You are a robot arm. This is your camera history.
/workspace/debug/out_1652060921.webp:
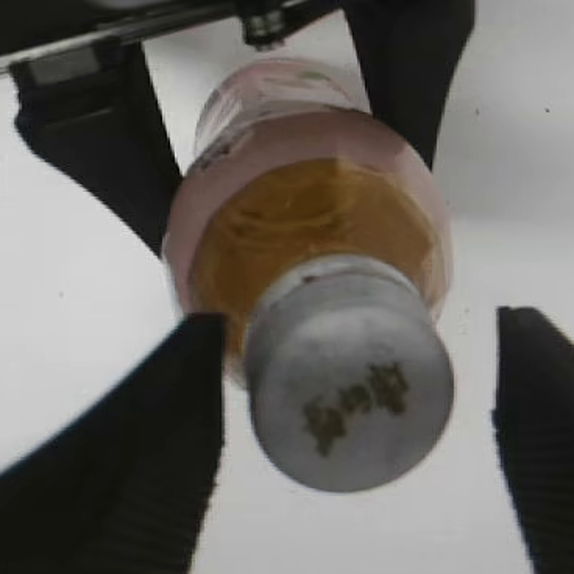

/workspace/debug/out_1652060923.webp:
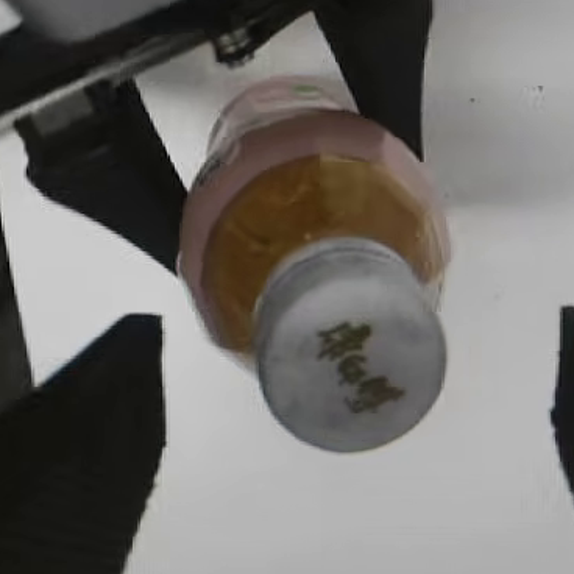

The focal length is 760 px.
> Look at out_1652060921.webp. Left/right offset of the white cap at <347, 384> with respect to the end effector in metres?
0.003 m left
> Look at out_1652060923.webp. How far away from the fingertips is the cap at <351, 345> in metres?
0.009 m
